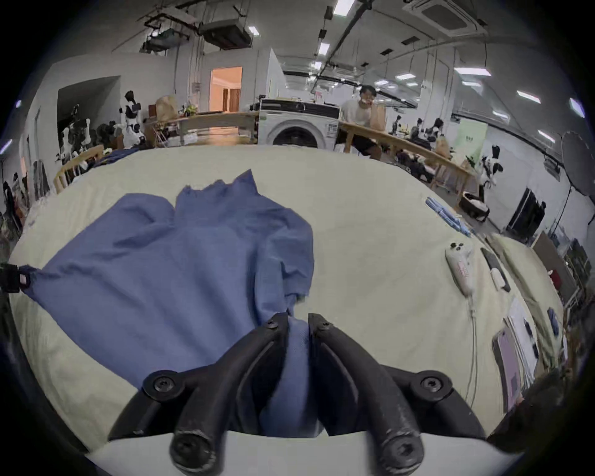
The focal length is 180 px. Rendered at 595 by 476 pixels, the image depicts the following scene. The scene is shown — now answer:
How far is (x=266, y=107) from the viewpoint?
3.354ft

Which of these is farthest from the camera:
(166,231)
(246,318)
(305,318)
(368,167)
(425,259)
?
(368,167)

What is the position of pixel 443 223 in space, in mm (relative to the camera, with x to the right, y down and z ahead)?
(437, -44, 408)

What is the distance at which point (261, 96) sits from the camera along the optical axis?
201.3 centimetres

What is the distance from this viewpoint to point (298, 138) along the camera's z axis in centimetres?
121.0

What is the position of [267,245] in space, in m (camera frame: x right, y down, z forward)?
(-0.034, 0.008, 0.196)

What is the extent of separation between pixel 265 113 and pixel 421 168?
141.44 inches

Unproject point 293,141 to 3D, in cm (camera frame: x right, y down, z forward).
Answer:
(-2.7, -74.3, 122.8)

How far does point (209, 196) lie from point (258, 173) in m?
0.197

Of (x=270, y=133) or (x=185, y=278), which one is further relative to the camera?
(x=270, y=133)

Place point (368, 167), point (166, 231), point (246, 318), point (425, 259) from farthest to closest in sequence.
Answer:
point (368, 167), point (425, 259), point (166, 231), point (246, 318)

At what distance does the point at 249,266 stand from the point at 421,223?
416mm

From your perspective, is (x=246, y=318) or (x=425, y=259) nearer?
(x=246, y=318)

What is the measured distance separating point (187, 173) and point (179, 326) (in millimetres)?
465

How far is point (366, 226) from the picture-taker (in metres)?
0.316

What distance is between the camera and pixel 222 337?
4.85 inches

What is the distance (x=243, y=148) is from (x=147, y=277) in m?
0.740

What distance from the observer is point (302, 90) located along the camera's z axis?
202.83 inches

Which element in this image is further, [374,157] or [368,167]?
[374,157]

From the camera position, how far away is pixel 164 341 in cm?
10.5

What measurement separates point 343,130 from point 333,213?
1207 millimetres

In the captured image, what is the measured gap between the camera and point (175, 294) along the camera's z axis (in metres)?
0.139

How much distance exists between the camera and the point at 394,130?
481.6 cm
